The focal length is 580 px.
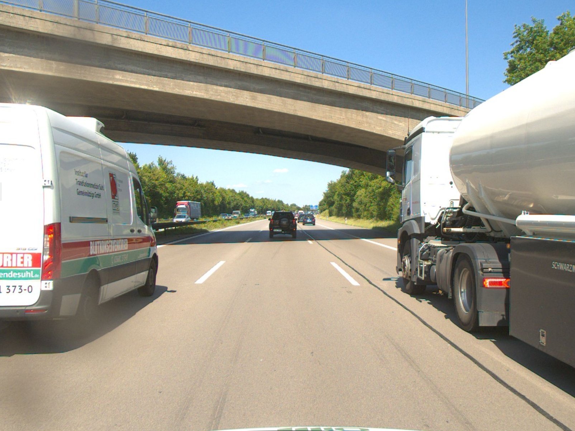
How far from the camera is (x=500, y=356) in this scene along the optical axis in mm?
6317

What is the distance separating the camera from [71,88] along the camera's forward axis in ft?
75.6

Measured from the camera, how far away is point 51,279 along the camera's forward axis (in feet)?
19.1

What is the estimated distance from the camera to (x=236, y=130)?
1544 inches

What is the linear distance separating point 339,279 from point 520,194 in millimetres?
7014

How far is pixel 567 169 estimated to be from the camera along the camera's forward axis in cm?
558

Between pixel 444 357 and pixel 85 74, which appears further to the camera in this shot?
pixel 85 74

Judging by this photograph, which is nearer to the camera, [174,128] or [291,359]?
[291,359]

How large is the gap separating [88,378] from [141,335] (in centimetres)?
180

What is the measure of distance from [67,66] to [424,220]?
53.7ft

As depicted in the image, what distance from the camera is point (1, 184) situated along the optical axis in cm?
491

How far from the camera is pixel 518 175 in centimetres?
689

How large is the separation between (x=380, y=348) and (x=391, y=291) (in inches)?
200

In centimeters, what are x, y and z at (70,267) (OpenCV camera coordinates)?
(-238, 54, 639)

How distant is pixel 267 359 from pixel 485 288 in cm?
293

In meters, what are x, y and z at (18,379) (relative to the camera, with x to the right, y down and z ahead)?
(-2.44, 1.41, 5.28)

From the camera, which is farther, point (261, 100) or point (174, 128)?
point (174, 128)

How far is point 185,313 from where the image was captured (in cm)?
888

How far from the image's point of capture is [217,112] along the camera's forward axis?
29.2 metres

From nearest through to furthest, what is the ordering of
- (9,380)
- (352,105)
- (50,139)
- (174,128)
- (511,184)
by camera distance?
1. (9,380)
2. (50,139)
3. (511,184)
4. (352,105)
5. (174,128)

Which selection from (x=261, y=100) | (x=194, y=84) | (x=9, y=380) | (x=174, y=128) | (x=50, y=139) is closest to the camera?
(x=9, y=380)

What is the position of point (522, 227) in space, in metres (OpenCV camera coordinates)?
(3.15, 0.16, 7.75)

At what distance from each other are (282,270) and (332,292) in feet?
14.2
